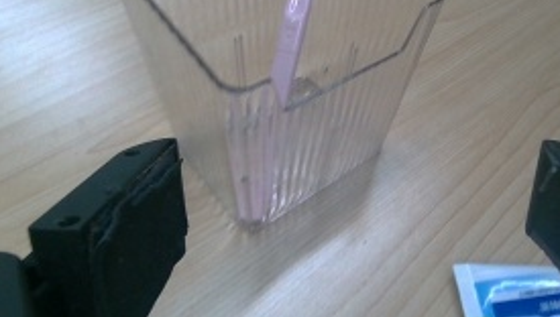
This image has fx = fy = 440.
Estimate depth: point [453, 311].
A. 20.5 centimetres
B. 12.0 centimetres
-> A. 20.5 centimetres
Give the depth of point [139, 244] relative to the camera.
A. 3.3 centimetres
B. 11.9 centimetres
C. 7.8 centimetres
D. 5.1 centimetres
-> C. 7.8 centimetres
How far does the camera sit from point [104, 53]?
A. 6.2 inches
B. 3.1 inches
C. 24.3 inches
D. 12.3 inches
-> D. 12.3 inches
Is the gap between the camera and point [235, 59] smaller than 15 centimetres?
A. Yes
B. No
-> B. No
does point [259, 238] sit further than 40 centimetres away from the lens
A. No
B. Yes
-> A. No
